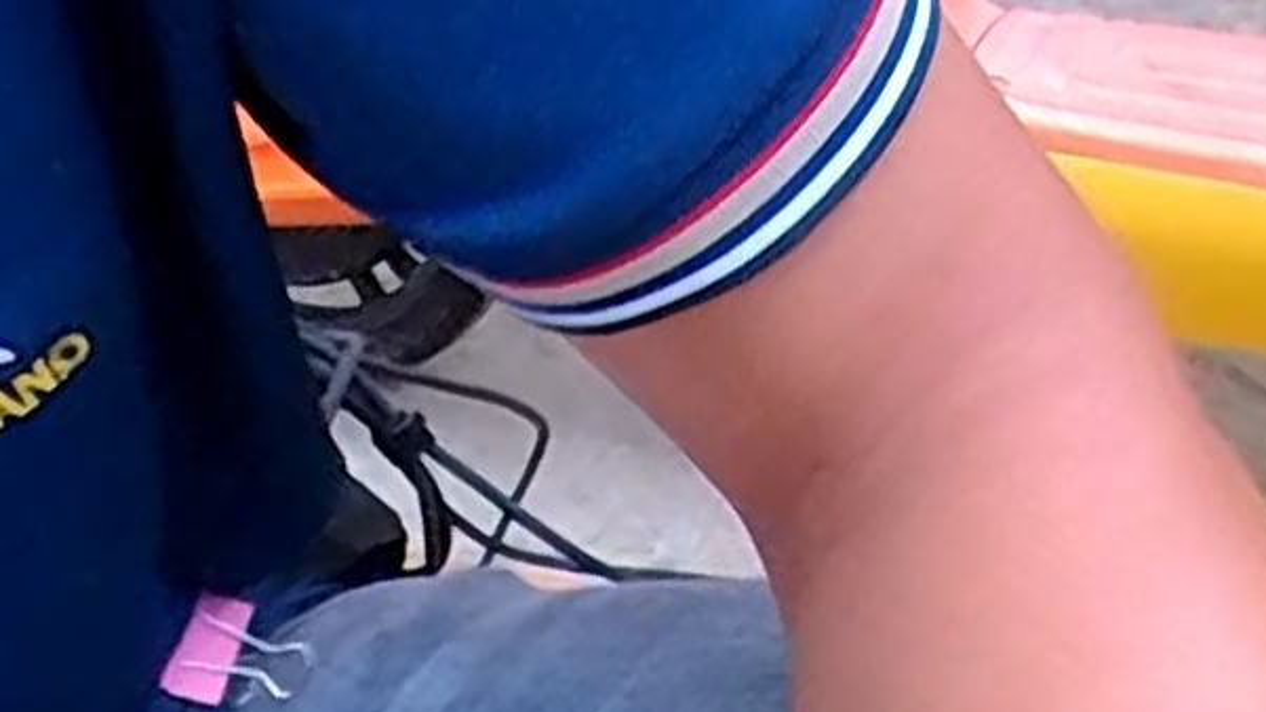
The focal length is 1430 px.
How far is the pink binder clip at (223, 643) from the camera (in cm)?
33.4
